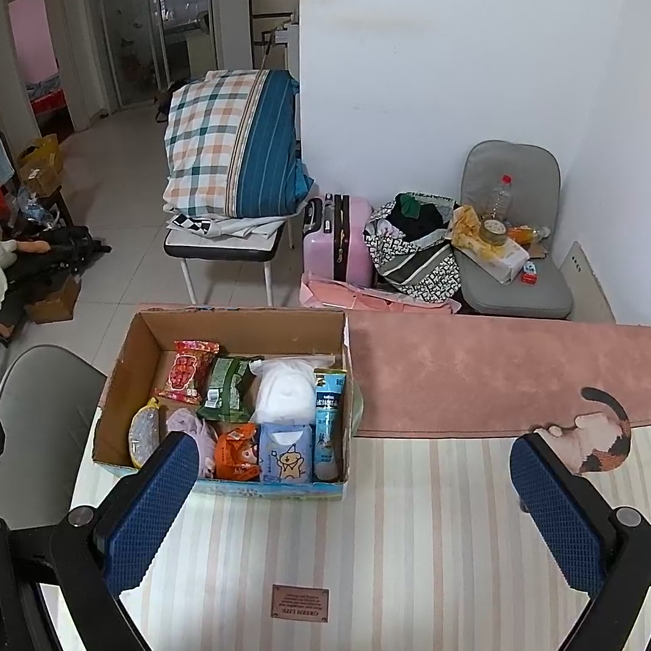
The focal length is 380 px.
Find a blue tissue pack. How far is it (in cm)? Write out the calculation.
Location: (286, 454)
Endpoints: (259, 454), (312, 454)
Size in the image = 312 - 259 = 53 px
Real size ≈ 7.1 cm
Depth = focal length × real size / size in the image = 380 × 7.1 / 53 = 50.9 cm
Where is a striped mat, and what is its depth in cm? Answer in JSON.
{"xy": [417, 554], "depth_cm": 43.9}
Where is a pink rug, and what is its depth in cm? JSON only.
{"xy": [509, 377], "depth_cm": 61.8}
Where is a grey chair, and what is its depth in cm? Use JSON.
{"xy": [45, 402], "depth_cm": 47.9}
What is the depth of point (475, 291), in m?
1.144
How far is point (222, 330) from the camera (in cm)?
57.1
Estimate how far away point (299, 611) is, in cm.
38.5
